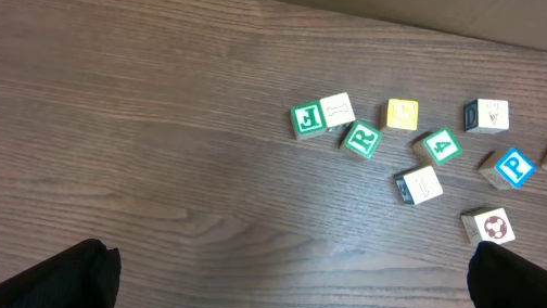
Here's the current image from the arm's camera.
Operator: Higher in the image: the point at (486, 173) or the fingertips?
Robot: the point at (486, 173)
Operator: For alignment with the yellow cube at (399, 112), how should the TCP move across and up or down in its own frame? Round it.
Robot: right by 12 cm and down by 6 cm
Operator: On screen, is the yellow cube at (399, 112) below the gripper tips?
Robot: no
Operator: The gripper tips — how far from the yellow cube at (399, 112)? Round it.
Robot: 29 cm
